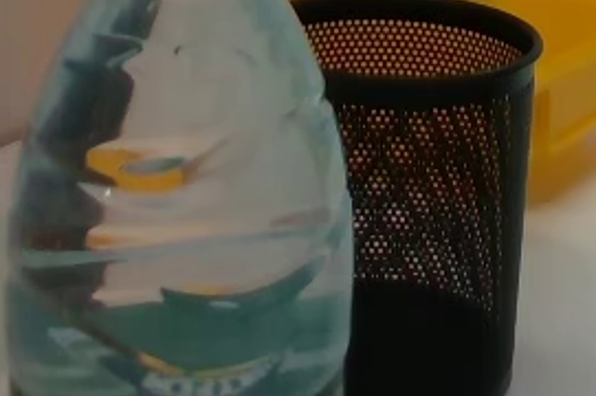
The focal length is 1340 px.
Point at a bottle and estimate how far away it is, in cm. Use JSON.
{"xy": [179, 284], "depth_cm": 21.2}
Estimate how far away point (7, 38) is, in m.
0.535
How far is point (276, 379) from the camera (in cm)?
22.3
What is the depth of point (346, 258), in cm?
23.6
